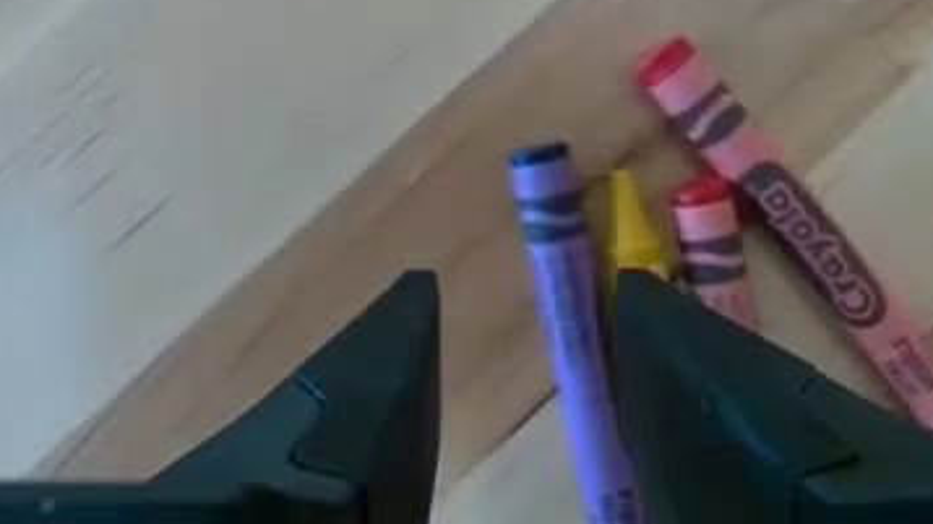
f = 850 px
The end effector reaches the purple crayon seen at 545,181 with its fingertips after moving 0.2cm right, 1.4cm up and 1.2cm forward.
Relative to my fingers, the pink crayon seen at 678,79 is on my right.
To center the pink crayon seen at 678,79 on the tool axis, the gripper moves 2.1cm right and 2.6cm up.
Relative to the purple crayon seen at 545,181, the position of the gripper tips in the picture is lower.
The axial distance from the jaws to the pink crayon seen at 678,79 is 1.8cm.
